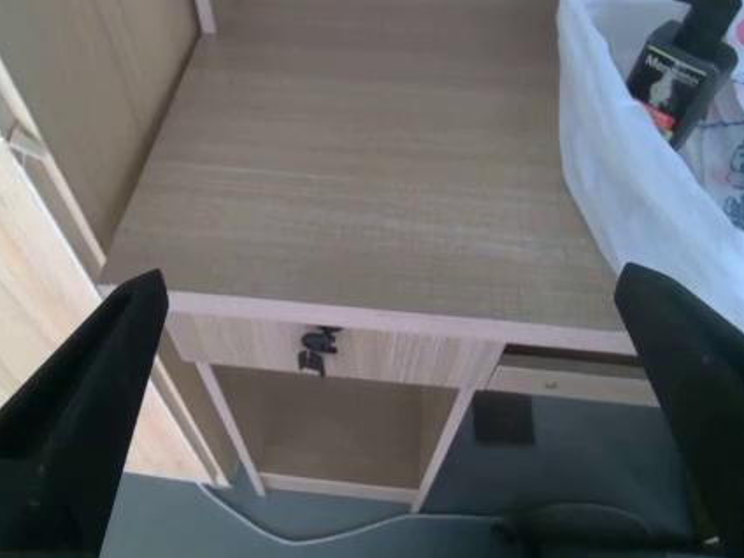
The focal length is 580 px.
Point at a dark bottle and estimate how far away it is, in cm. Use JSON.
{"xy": [683, 64], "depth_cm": 44.4}
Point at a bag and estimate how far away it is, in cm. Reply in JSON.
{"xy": [739, 248], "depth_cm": 34.0}
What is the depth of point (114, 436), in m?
0.10
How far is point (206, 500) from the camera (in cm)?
106.9
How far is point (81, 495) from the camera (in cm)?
9.0
